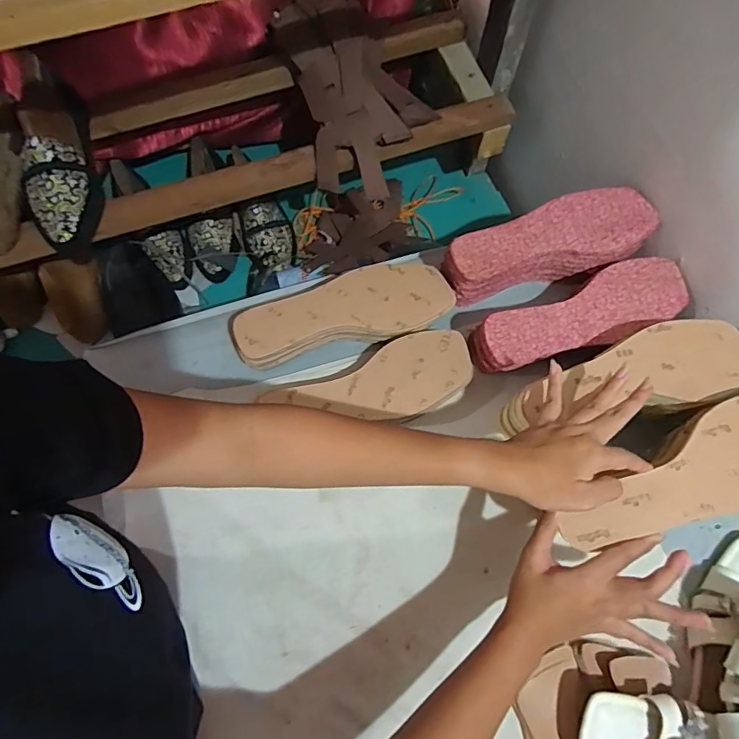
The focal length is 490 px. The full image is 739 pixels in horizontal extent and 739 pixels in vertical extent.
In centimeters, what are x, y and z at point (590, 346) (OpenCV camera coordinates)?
(23.9, -2.5, 53.3)

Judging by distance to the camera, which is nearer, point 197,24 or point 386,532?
point 386,532

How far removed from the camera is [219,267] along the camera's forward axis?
77.7cm

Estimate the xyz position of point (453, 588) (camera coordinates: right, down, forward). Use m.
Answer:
(0.088, 0.229, 0.514)

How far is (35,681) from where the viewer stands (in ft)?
0.65

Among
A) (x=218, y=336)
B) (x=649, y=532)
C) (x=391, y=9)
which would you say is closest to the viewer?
(x=649, y=532)

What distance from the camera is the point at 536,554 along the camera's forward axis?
41.1 cm

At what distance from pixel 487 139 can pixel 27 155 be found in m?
0.58

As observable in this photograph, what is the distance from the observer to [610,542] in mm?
409

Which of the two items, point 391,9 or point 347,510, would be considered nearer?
point 347,510

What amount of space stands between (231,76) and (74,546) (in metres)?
0.67

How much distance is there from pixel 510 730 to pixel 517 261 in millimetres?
475

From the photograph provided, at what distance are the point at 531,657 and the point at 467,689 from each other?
0.187 feet

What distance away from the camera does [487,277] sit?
0.56m

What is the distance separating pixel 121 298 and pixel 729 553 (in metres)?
0.85

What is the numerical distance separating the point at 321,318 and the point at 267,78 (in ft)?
1.26

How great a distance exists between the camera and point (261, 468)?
1.166 ft

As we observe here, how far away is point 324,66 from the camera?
64.3 cm

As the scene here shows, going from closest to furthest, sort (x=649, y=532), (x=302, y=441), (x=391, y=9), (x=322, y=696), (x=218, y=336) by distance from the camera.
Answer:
(x=302, y=441)
(x=649, y=532)
(x=322, y=696)
(x=218, y=336)
(x=391, y=9)

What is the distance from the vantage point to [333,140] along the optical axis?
629mm

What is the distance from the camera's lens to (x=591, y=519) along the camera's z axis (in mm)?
417

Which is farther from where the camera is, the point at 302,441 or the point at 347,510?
the point at 347,510

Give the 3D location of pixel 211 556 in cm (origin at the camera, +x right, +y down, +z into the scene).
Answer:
(-16.3, 19.3, 50.8)
